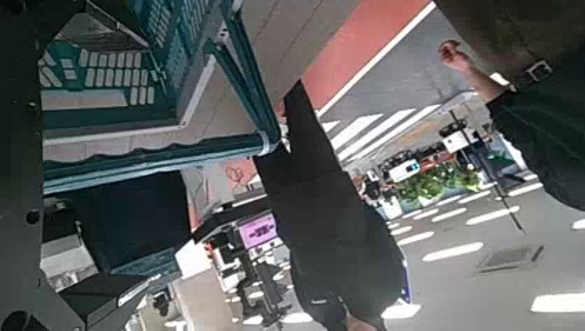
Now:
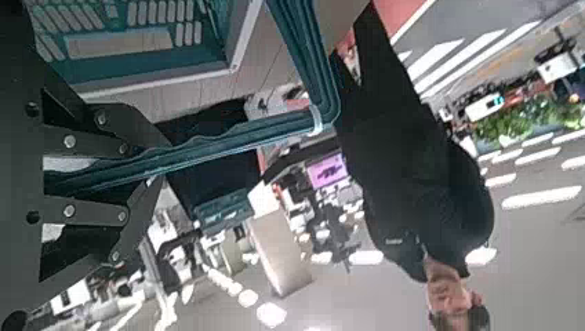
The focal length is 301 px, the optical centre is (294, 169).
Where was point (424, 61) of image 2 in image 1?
[351, 129]
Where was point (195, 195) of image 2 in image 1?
[114, 254]
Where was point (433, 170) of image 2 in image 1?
[352, 232]
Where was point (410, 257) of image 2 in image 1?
[334, 316]
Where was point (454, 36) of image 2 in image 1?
[374, 111]
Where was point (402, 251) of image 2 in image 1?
[326, 311]
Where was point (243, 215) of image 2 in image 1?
[169, 277]
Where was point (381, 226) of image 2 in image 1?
[307, 287]
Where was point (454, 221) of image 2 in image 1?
[371, 280]
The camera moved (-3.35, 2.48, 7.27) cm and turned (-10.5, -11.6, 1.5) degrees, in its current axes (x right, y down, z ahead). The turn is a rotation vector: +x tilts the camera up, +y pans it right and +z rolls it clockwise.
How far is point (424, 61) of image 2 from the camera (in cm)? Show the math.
Same point in image 1: (351, 129)
Lens distortion: small
Without the rotation = (351, 129) rotated by (10.5, 11.6, -1.5) degrees = (420, 64)
Parallax in x = 420 - 424 = -4 px, too small to triangulate
Estimated depth ≈ 363.5 cm
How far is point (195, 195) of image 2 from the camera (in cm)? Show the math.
Same point in image 1: (114, 254)
Lens distortion: small
Without the rotation = (114, 254) rotated by (10.5, 11.6, -1.5) degrees = (194, 195)
Parallax in x = 194 - 195 = -1 px, too small to triangulate
Estimated depth ≈ 239.9 cm
